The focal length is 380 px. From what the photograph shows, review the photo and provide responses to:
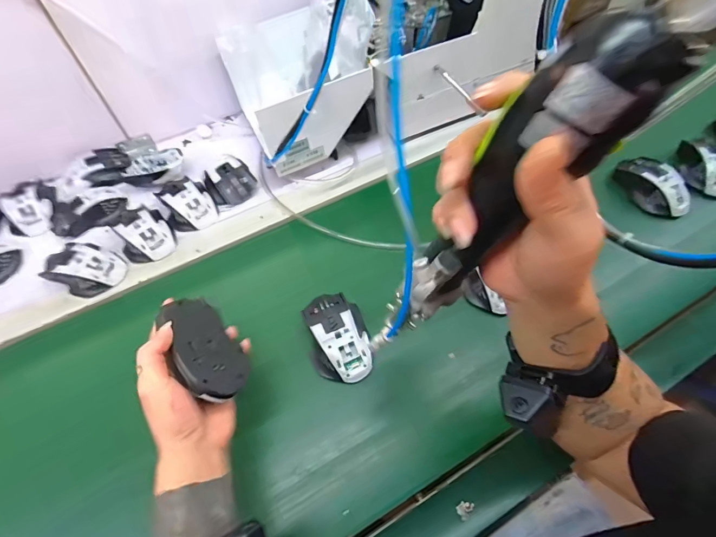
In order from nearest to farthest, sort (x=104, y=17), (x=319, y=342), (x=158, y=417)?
1. (x=158, y=417)
2. (x=319, y=342)
3. (x=104, y=17)

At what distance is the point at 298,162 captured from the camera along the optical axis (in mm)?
598

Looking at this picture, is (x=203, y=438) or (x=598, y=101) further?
(x=203, y=438)

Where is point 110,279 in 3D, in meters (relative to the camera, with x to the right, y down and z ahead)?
(-0.343, 0.015, 0.524)

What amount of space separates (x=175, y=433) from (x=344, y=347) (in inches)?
7.88

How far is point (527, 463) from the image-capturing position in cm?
37.3

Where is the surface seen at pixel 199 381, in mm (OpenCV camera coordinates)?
(-137, 97, 325)

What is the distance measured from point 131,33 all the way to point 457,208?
606mm

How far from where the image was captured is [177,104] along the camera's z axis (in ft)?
2.112

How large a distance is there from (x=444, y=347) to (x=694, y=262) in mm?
268

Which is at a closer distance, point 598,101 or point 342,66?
point 598,101

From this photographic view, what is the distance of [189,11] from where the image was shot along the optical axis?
0.571m

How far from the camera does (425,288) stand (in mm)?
216

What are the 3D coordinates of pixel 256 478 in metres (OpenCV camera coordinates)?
(-0.168, 0.347, 0.625)

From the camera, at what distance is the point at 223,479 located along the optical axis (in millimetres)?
321

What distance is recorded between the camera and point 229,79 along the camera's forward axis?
649 mm

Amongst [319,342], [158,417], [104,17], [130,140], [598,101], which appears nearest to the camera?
[598,101]

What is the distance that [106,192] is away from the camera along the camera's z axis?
611 mm

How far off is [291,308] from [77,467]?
37.6 cm

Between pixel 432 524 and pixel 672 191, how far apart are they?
0.586 m

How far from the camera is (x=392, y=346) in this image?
0.532 m

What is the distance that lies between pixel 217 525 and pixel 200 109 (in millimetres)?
624

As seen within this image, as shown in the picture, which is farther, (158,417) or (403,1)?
(403,1)
